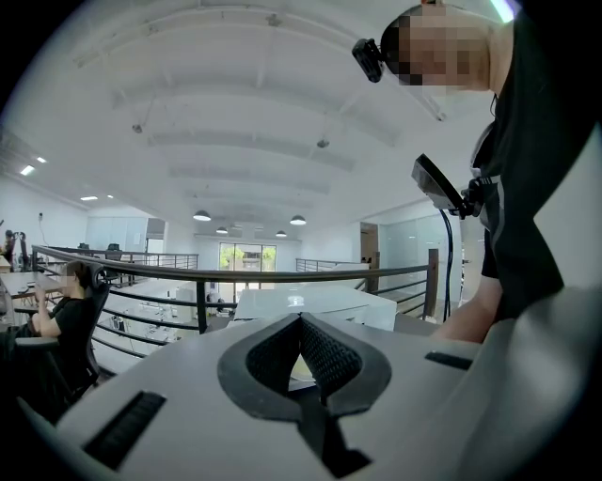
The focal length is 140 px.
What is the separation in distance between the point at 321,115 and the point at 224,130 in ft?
6.984

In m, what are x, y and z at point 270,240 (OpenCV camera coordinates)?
(-1.486, 0.014, 6.692)

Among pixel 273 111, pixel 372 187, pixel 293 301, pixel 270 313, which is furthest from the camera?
pixel 372 187

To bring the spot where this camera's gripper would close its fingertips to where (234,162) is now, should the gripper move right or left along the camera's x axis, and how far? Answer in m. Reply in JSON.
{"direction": "left", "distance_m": 1.923}

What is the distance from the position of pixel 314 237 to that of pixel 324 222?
131.4 cm

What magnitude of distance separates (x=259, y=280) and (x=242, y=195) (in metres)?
4.991

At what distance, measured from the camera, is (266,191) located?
16.589 ft

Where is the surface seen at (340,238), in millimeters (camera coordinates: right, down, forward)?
(1367, -88, 4810)

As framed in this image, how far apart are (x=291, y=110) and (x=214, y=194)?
13.479ft

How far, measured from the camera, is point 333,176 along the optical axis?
433.5 centimetres

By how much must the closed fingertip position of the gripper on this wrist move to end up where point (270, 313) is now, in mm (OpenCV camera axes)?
(-91, 142, 242)

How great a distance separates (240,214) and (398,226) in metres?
6.523

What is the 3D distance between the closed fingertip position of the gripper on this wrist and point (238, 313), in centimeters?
32.5

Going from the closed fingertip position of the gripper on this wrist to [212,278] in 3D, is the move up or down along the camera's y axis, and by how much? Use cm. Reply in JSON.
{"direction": "down", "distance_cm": 24.0}

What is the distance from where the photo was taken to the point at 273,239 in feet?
22.332

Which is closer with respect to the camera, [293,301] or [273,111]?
[293,301]

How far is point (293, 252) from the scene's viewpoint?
7.146 m

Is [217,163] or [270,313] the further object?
[217,163]

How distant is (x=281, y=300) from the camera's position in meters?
0.495

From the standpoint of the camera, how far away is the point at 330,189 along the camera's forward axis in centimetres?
503.0

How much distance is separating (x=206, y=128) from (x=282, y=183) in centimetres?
280.7

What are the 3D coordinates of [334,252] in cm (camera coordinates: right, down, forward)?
(121.6, 42.9, 515.4)

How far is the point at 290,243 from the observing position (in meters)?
7.235

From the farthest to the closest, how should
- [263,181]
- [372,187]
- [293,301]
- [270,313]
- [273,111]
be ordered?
[263,181], [372,187], [273,111], [293,301], [270,313]

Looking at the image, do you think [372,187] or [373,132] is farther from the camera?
[372,187]

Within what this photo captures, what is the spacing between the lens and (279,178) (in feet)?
14.895

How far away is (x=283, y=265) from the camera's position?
6879 millimetres
